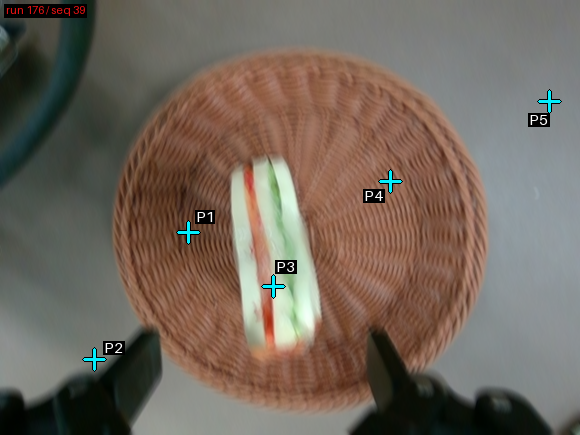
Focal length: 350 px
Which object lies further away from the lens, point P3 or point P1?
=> point P1
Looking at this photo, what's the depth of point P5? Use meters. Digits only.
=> 0.290
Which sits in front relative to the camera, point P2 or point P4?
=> point P4
